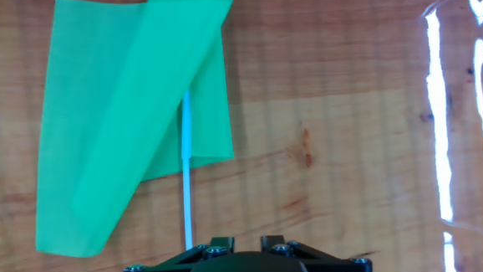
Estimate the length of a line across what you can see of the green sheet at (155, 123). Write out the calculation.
Real span ≈ 22.0 cm
Edges: (42, 123), (229, 123)
Span in the image = 229 − 42 = 187 px
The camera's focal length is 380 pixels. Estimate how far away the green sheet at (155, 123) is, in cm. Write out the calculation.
Distance = focal length × real span / span in the image = 380 × 22.0 / 187 = 44.7 cm
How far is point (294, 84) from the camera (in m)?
0.50
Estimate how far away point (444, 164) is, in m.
0.53
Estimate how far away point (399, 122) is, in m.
0.52
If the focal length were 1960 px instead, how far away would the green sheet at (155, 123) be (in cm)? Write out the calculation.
Distance = focal length × real span / span in the image = 1960 × 22.0 / 187 = 230.6 cm
